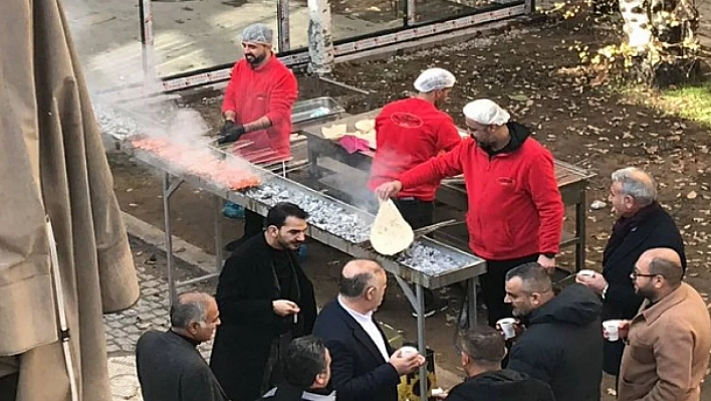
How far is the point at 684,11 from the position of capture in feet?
45.9

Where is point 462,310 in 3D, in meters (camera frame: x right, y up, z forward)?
(0.72, -0.74, 8.05)

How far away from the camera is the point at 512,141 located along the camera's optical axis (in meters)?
7.12

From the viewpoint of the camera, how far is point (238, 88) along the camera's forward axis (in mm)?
9414

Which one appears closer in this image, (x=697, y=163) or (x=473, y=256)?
(x=473, y=256)

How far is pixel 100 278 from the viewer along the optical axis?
2568 millimetres

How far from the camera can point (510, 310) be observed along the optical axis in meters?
7.45

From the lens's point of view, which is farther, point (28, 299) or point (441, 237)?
point (441, 237)

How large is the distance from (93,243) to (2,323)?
11.0 inches

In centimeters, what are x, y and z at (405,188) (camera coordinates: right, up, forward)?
(33, 8, 792)

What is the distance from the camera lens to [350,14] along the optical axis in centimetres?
1590

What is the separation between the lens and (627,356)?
19.1ft

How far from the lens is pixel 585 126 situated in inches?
505

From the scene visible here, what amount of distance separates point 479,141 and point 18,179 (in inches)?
201

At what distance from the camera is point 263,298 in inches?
250

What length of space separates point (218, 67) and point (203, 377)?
9925 millimetres

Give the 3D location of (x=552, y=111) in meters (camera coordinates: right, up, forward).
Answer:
(2.20, 1.00, 13.34)

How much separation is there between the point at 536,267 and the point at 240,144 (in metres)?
3.91

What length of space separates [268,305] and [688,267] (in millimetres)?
4351

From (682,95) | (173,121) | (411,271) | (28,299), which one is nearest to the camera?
(28,299)

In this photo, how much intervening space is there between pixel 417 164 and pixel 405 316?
1262mm

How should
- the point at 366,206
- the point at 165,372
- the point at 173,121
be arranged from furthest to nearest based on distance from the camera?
the point at 173,121
the point at 366,206
the point at 165,372

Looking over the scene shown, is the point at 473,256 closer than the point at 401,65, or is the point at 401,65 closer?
the point at 473,256
